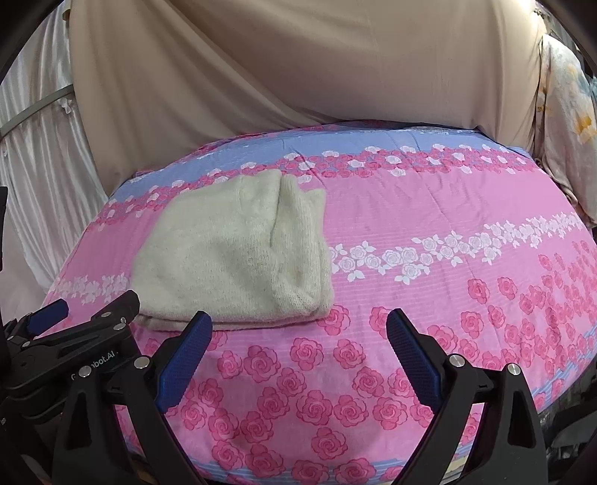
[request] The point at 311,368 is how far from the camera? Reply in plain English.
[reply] Relative to the camera, the point at 311,368 sits at a depth of 20.6 centimetres.
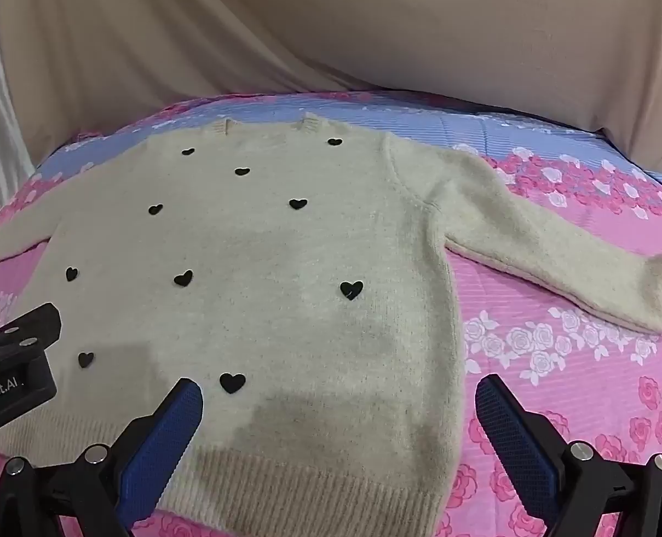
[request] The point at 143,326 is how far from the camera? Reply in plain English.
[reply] Relative to the camera, the point at 143,326 sits at a depth of 26.9 centimetres.
